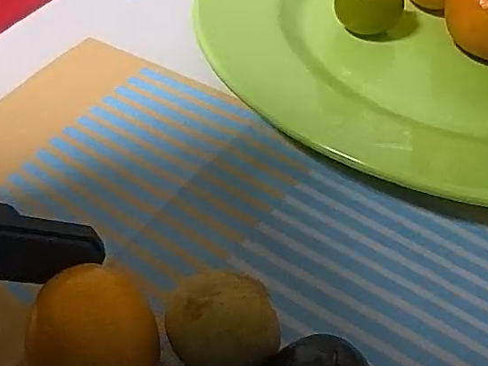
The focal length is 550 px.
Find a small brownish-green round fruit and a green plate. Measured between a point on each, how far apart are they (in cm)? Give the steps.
Small brownish-green round fruit: pixel (219, 321), depth ≈ 11.4 cm
Green plate: pixel (398, 108), depth ≈ 18.7 cm
Offset in the image plane ≈ 8.1 cm
Depth offset = 18.7 - 11.4 = 7.3 cm
Total distance = √(offset in the image plane² + depth offset²) = √(8.1² + 7.3²) = 10.9 cm
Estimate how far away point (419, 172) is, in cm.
15.3
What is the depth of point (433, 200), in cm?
17.1
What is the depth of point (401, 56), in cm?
20.8
